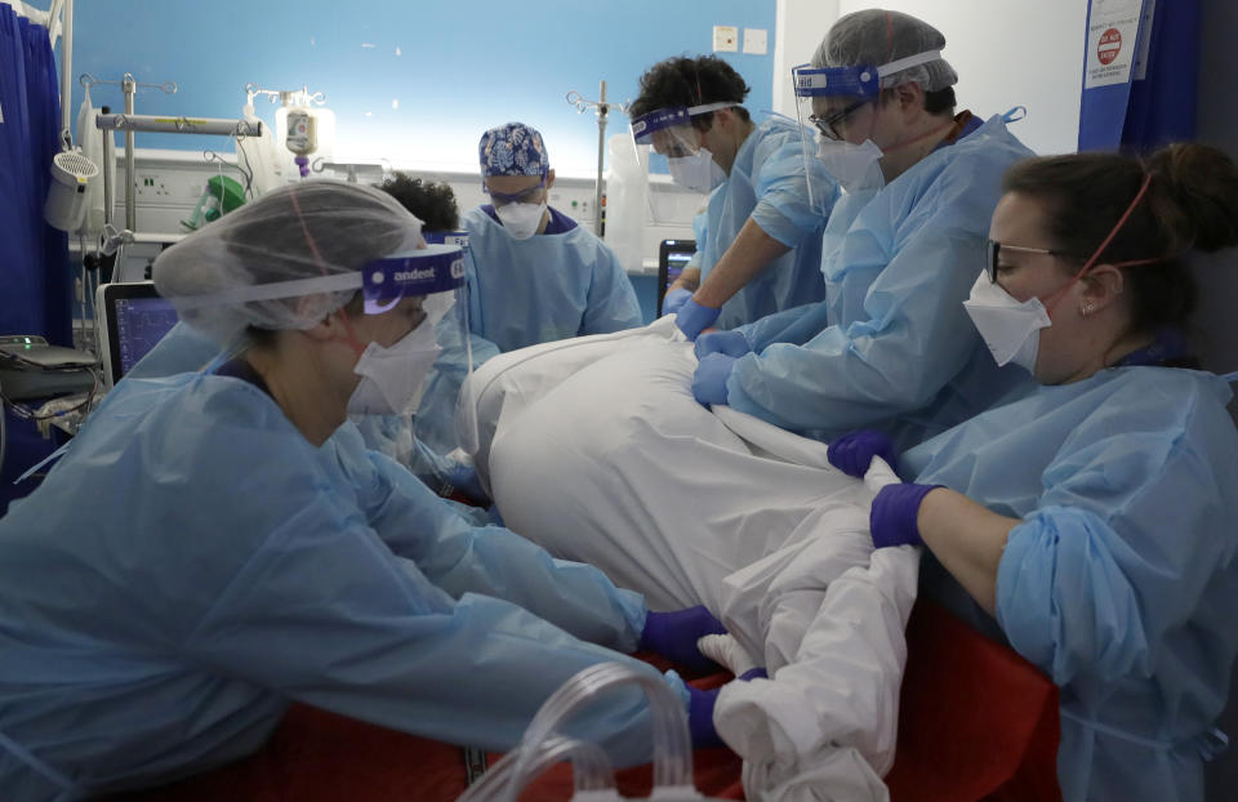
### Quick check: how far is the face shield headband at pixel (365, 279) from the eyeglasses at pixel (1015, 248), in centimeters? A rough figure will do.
69

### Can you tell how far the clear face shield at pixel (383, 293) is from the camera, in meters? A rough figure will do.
1.33

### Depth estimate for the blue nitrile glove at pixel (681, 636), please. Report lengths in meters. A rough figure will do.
1.55

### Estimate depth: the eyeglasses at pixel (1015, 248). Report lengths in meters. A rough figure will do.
1.40

